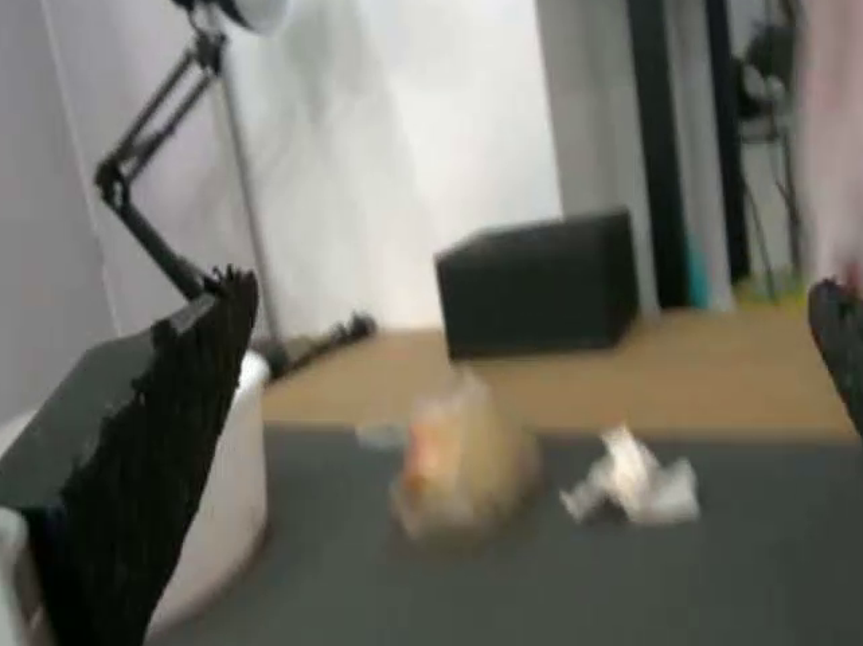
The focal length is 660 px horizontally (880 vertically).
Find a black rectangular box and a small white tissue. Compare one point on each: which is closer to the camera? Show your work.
Black rectangular box: at (547, 286), depth ≈ 68.3 cm
Small white tissue: at (655, 494), depth ≈ 41.0 cm
Comparison: 41.0 < 68.3
Closer: small white tissue
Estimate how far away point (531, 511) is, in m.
0.45
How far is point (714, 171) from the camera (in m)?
1.33
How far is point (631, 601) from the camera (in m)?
0.36
